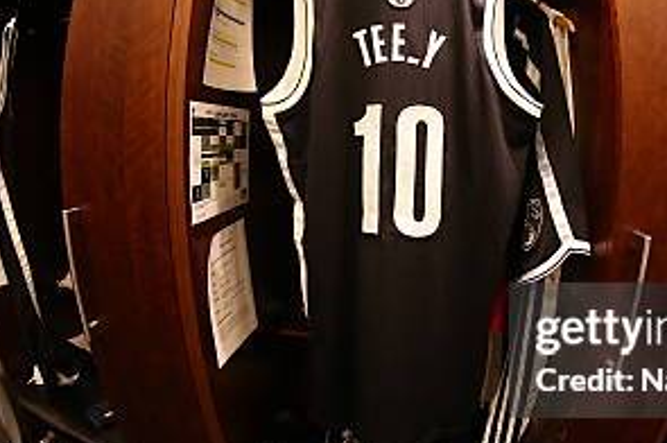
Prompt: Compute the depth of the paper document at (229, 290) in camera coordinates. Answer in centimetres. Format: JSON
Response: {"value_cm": 102.6}

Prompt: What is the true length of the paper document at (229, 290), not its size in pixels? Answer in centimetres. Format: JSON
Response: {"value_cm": 26.6}

